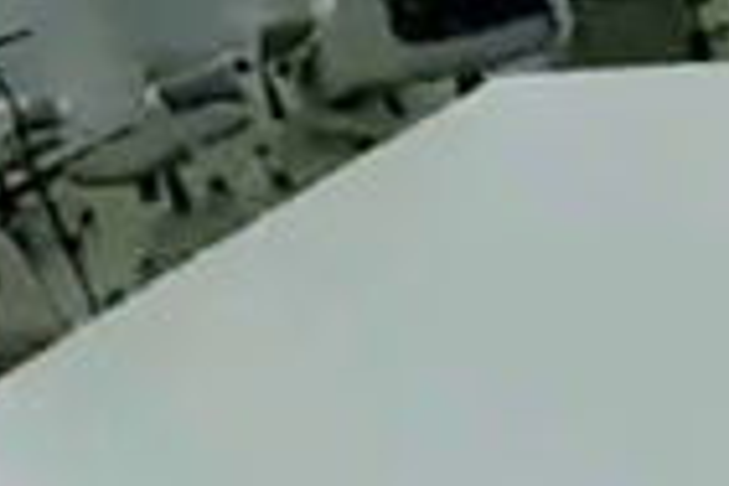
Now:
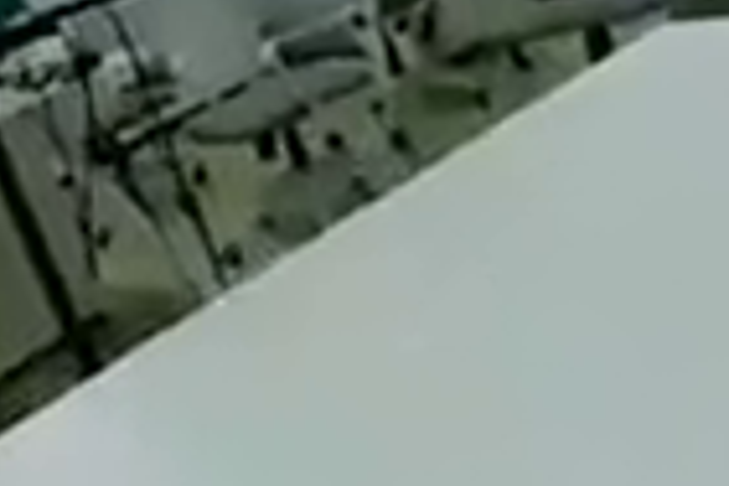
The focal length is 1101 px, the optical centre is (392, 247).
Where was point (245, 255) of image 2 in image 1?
[124, 294]
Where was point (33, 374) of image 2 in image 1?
out of view
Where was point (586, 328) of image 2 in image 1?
[378, 366]
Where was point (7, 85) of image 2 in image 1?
out of view
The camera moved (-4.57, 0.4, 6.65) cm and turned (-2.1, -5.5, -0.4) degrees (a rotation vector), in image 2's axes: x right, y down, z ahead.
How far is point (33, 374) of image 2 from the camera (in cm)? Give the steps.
Same point in image 1: out of view, so can't triangulate
Estimated depth: about 294.9 cm
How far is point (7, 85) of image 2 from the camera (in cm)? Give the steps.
Same point in image 1: out of view, so can't triangulate
Estimated depth: about 233.4 cm
